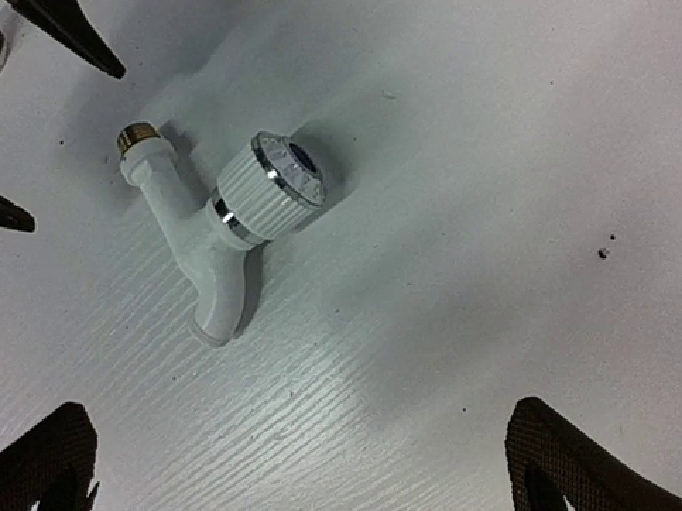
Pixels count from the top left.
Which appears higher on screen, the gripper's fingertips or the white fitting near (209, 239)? In the shot, the white fitting near (209, 239) appears higher than the gripper's fingertips.
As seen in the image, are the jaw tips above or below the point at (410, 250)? In the image, the jaw tips are below the point at (410, 250).
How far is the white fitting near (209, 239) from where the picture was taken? That's 19.5cm.
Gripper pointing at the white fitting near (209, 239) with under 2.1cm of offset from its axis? no
